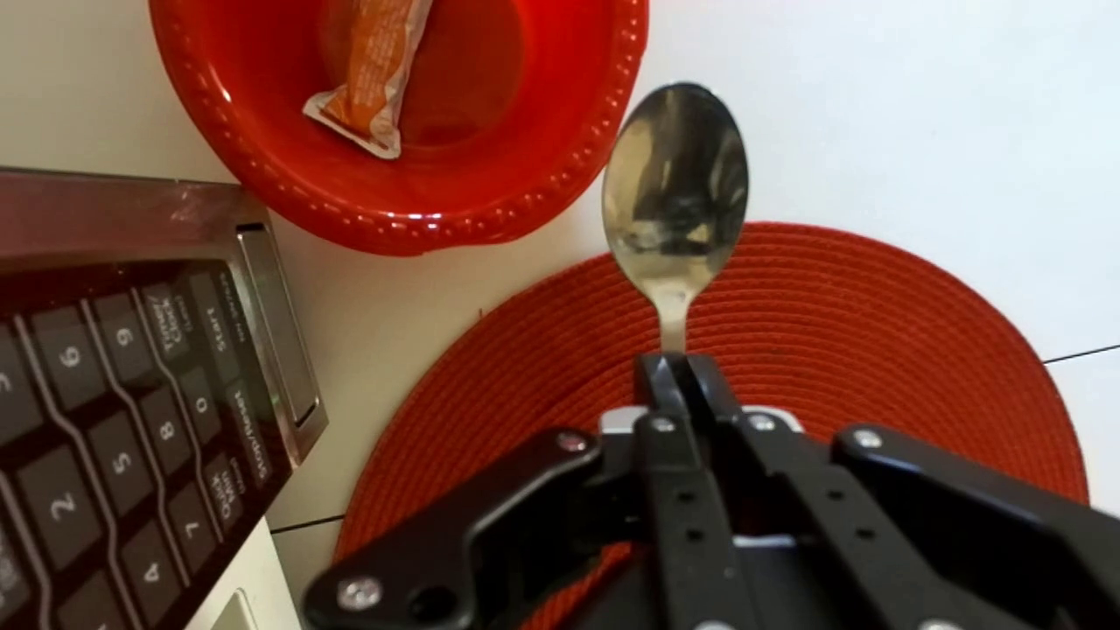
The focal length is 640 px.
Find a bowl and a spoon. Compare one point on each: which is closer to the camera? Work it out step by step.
Bowl: at (542, 113), depth ≈ 23.5 cm
Spoon: at (675, 183), depth ≈ 16.5 cm
Comparison: 16.5 < 23.5
Closer to the camera: spoon
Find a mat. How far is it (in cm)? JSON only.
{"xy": [876, 350], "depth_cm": 28.6}
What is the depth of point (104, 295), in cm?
12.3
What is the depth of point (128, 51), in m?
0.231
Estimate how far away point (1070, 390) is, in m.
0.303
